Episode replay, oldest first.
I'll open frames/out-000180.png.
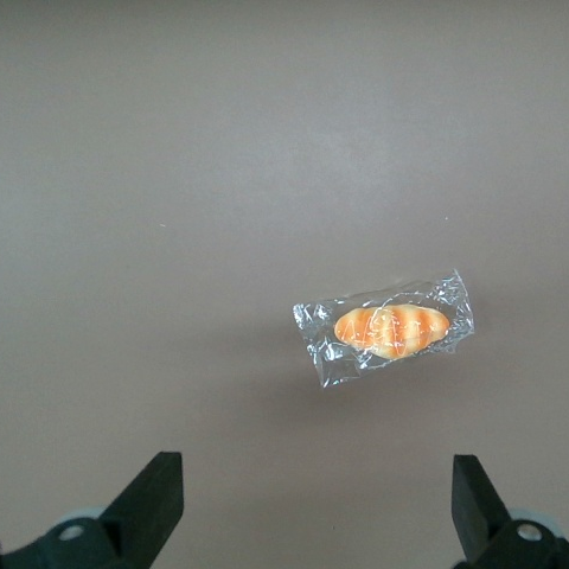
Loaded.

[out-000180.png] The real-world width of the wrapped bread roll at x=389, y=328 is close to 0.064 metres.
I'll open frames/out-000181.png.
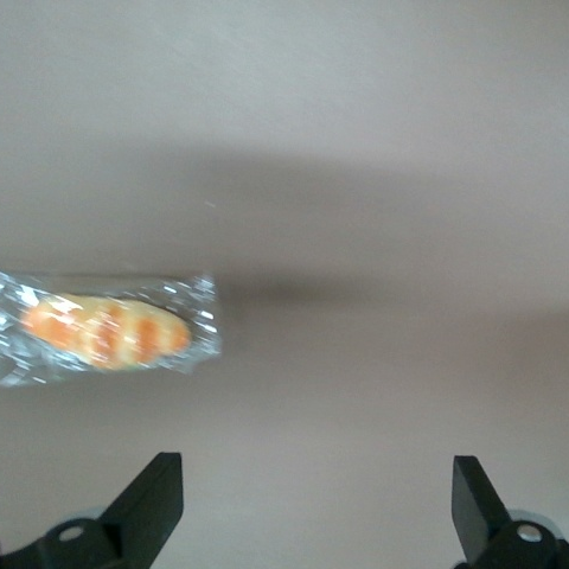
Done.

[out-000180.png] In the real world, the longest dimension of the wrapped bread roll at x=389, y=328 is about 0.134 metres.
